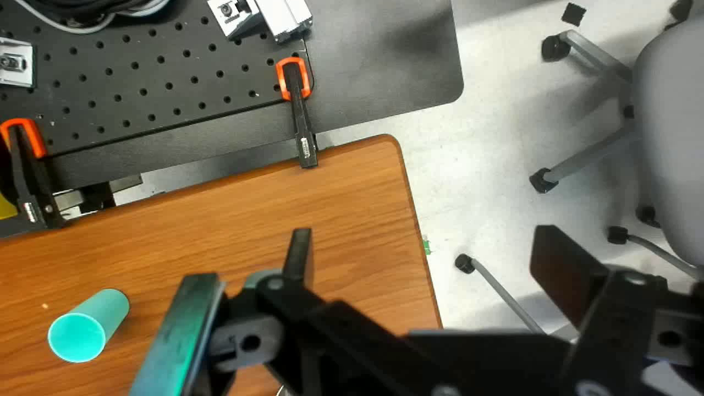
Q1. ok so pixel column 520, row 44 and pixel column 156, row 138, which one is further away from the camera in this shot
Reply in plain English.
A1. In this photo, of pixel column 520, row 44 and pixel column 156, row 138, the more distant one is pixel column 520, row 44.

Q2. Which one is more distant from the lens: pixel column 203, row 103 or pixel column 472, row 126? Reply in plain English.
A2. From the camera's viewpoint, the farther of pixel column 203, row 103 and pixel column 472, row 126 is pixel column 472, row 126.

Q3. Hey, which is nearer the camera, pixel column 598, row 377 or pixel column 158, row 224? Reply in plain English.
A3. When pixel column 598, row 377 and pixel column 158, row 224 are compared by distance to the camera, the closer is pixel column 598, row 377.

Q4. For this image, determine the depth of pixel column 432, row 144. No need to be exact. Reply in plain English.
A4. In this image, the depth of pixel column 432, row 144 is roughly 118 cm.

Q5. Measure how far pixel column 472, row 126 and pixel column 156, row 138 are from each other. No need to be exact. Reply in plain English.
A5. The estimated distance from pixel column 156, row 138 to pixel column 472, row 126 is 96 cm.

